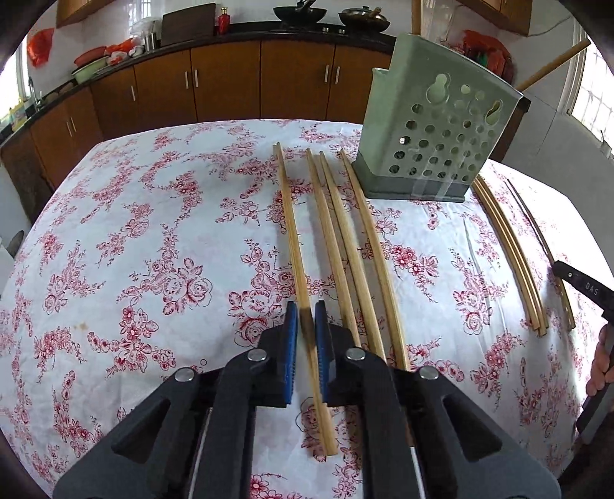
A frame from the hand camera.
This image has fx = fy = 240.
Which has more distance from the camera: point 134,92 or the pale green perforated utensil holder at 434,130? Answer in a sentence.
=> It's point 134,92.
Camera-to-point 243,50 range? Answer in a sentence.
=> That's 828 millimetres.
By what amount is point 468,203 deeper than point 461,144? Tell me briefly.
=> 60 millimetres more distance.
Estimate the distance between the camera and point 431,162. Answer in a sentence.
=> That's 171 millimetres.
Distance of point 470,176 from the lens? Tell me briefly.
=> About 187 millimetres.
